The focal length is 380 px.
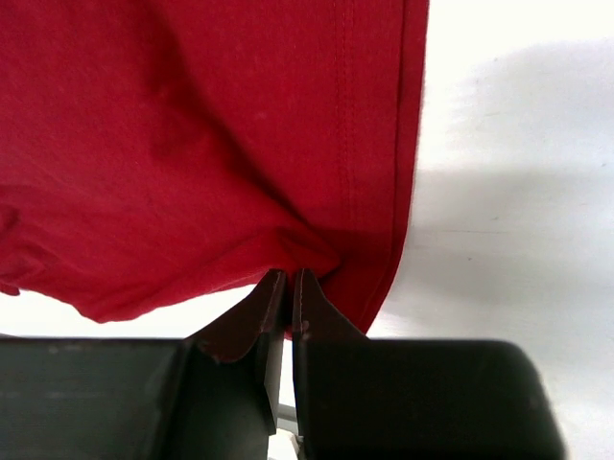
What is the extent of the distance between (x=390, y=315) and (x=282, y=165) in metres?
0.104

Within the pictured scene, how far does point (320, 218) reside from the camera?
167 millimetres

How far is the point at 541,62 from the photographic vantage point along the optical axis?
12.3cm

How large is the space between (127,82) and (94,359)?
0.516 feet

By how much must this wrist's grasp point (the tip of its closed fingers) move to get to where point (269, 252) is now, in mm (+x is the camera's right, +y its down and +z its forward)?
(-11, -9, 25)

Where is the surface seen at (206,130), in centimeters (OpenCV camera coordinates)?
(-4.4, -4.6, 16.3)

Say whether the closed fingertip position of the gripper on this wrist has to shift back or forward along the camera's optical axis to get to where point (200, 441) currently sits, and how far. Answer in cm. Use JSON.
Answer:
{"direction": "back", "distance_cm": 10.4}

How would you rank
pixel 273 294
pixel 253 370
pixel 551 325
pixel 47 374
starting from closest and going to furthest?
1. pixel 47 374
2. pixel 253 370
3. pixel 273 294
4. pixel 551 325

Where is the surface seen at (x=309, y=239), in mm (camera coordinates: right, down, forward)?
(1, 2, 171)

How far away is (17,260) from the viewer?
27.0cm

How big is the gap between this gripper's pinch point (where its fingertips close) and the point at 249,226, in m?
0.043

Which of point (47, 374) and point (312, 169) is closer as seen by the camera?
point (47, 374)

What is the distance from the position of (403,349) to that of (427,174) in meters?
0.135

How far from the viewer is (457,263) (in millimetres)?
175

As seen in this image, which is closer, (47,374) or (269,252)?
(47,374)

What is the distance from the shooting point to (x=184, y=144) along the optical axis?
0.167 metres

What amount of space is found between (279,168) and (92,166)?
0.338 ft

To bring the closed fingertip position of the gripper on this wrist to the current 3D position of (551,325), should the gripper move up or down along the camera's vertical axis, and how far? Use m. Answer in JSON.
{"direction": "down", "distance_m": 0.025}

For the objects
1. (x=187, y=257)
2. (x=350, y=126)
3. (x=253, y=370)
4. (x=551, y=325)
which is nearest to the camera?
(x=253, y=370)

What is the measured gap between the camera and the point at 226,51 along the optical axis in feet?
0.465

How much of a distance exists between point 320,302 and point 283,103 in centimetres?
8.3

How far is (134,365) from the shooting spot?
33mm

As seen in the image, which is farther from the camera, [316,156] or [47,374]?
[316,156]

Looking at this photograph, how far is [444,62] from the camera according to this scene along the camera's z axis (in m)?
0.133

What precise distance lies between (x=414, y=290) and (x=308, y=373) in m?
0.161

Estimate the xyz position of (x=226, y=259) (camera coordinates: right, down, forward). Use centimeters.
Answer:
(-4.2, 1.2, 19.4)

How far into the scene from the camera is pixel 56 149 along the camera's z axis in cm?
19.4
